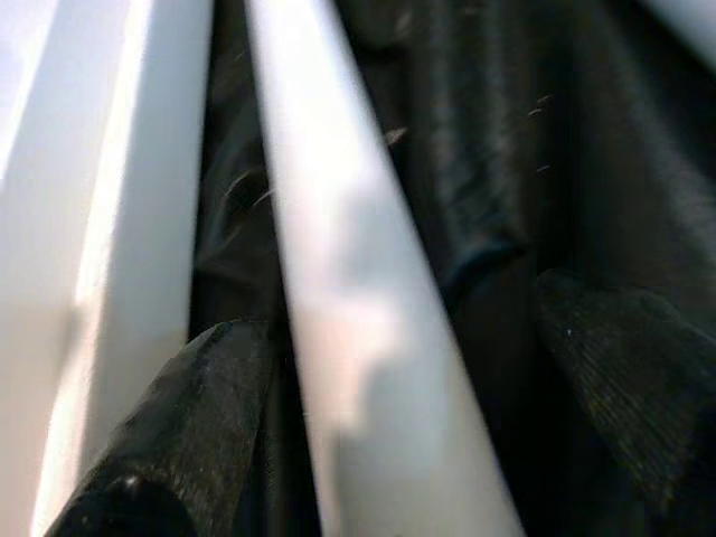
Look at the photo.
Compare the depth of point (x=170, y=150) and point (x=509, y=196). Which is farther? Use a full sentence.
Of the pair point (x=170, y=150) and point (x=509, y=196), the one farther out is point (x=170, y=150).
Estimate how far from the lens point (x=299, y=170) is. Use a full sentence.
The camera is separated from point (x=299, y=170) by 12.0 cm.
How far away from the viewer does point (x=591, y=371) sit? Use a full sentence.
From the look of it, point (x=591, y=371) is 7.8 cm from the camera.
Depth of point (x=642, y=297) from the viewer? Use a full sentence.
The range from the camera to point (x=642, y=297) is 7.8 cm.
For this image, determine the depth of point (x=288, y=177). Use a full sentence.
Point (x=288, y=177) appears at a camera distance of 12.1 cm.
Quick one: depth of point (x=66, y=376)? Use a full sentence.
Seen from the camera, point (x=66, y=376) lies at a depth of 9.6 cm.
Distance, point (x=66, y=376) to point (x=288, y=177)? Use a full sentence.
From point (x=66, y=376) to point (x=288, y=177) it is 6.9 cm.
